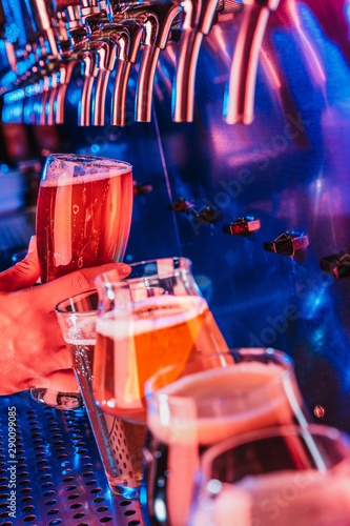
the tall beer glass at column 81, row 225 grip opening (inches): 2.9
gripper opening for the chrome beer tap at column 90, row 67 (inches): 1.1
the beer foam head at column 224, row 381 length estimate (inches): 2.6
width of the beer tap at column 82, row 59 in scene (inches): 1.0
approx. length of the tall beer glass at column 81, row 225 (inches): 7.8
